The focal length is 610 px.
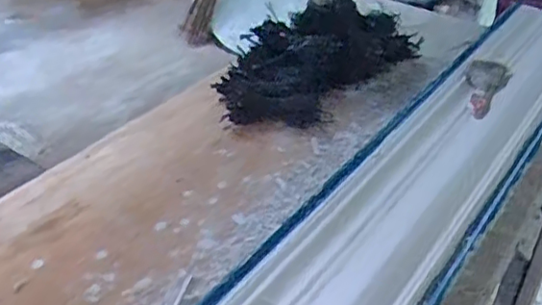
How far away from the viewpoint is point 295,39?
3.522 ft

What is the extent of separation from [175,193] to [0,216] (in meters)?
0.23

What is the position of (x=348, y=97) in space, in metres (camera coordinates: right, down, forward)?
(0.135, -0.096, 1.061)

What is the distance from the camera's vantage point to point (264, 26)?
1081 millimetres

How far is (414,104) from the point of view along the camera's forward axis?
36.96 inches

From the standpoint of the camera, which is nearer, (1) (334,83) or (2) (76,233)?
(2) (76,233)

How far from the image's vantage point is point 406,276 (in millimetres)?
653

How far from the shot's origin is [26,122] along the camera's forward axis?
2.38 meters

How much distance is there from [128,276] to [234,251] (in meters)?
0.13

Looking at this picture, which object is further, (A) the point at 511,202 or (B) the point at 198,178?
(B) the point at 198,178

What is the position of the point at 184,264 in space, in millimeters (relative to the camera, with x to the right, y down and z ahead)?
(-107, 139, 762)

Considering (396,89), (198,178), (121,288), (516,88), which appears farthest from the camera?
(396,89)

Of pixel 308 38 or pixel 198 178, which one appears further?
pixel 308 38

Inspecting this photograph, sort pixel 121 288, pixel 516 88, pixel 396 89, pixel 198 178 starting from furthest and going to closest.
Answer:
1. pixel 396 89
2. pixel 516 88
3. pixel 198 178
4. pixel 121 288

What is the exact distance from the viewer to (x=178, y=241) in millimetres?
787

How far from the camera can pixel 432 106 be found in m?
0.93

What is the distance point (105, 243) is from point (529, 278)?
920mm

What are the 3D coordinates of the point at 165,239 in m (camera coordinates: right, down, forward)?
(-0.136, 0.112, 0.791)

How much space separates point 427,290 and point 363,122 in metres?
0.41

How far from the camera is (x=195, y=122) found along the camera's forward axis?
101.8 centimetres

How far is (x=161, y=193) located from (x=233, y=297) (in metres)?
0.29

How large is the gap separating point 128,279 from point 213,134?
317 millimetres

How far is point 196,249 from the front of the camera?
0.78 m
